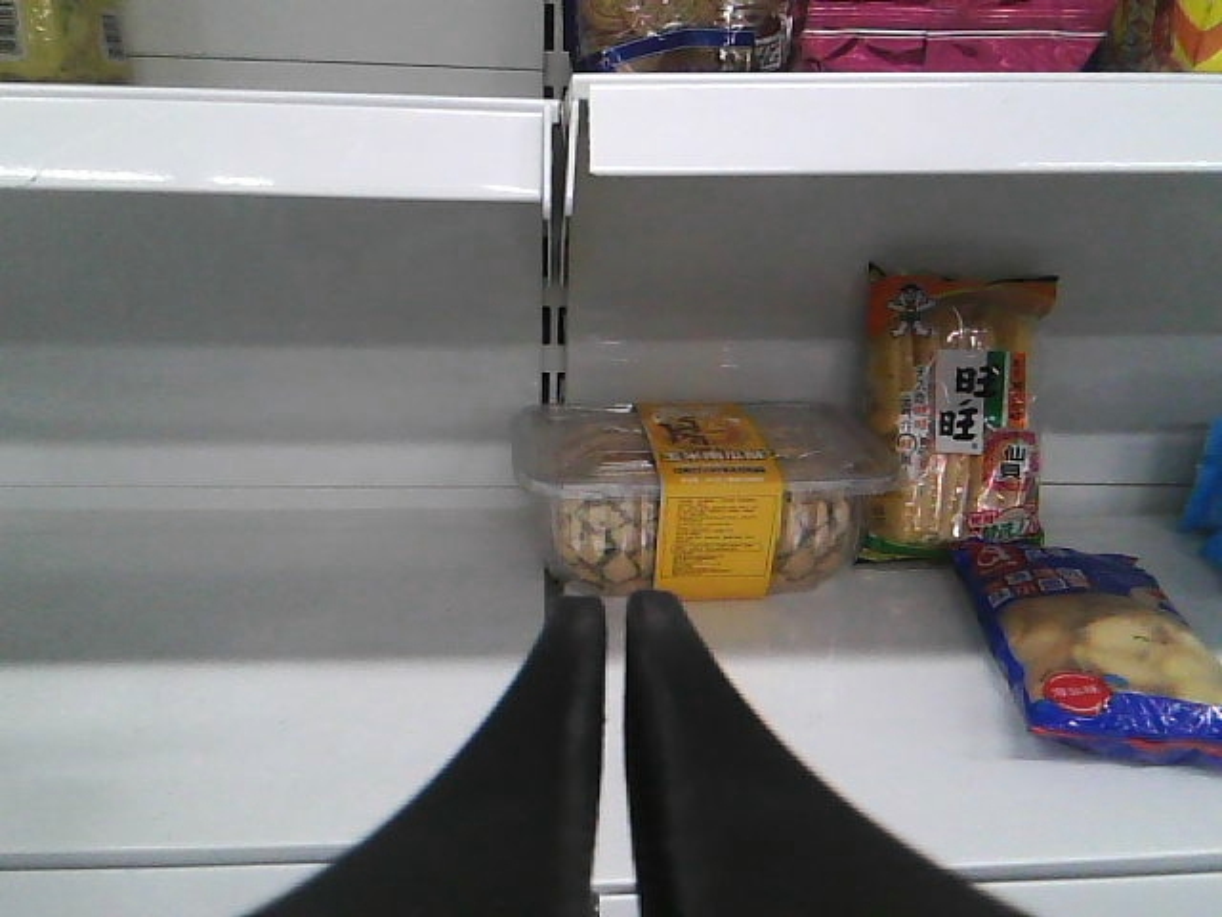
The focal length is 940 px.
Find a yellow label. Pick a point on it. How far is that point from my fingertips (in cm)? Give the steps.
Where the fingertips would meet: at (613, 663), depth ≈ 12.0 cm
Yellow label: at (697, 497), depth ≈ 55.2 cm
Ahead = object depth − fingertip depth = 55.2 − 12.0 = 43.2 cm
Right of the fingertips ≈ 5.0 cm
Down from the fingertips ≈ 1.1 cm
Distance = √(ahead² + right² + down²) = √(43.2² + 5.0² + 1.1²) = 43.5 cm
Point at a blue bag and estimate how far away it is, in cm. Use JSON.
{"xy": [1089, 652], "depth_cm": 49.0}
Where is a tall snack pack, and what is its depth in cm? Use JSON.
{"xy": [957, 411], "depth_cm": 64.4}
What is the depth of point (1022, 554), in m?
0.598
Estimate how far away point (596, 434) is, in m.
0.623
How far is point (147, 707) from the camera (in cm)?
48.8
